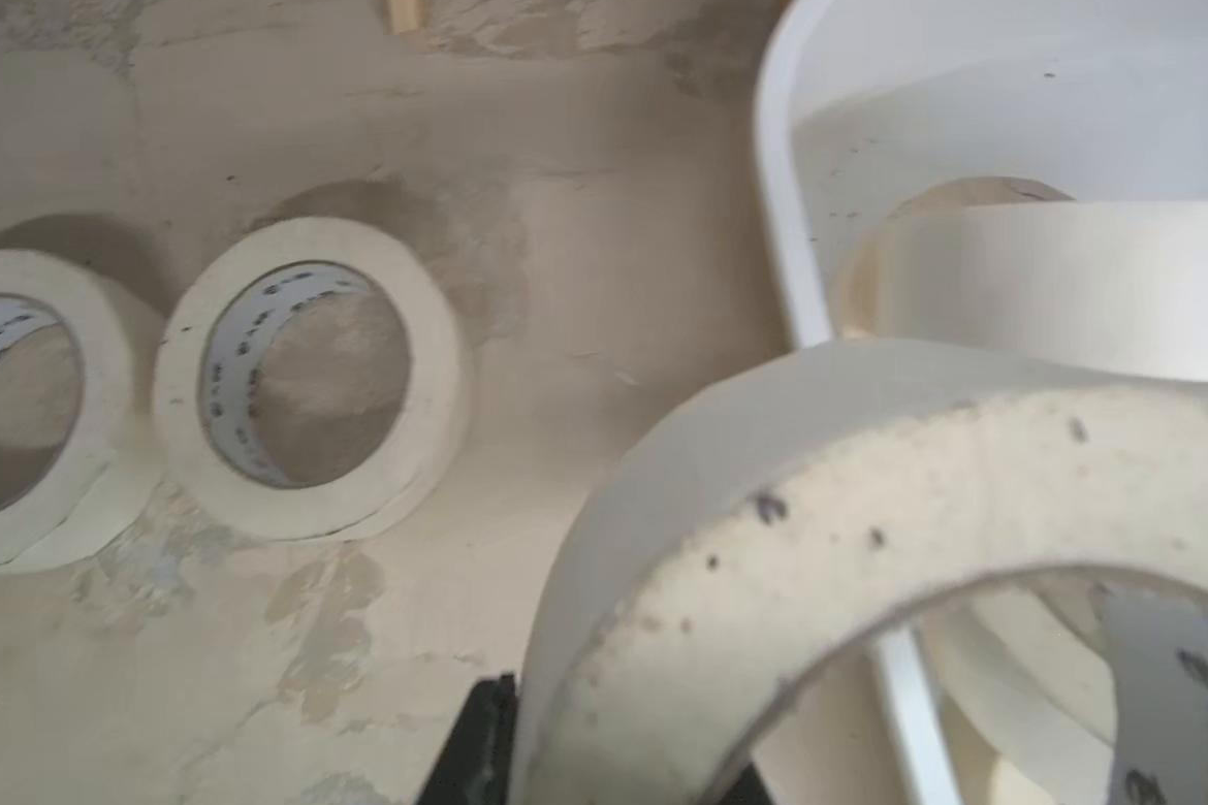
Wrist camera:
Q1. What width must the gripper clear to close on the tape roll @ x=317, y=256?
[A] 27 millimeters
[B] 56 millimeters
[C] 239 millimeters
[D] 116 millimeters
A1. [D]

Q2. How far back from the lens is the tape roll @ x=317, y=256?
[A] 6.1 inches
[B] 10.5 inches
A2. [B]

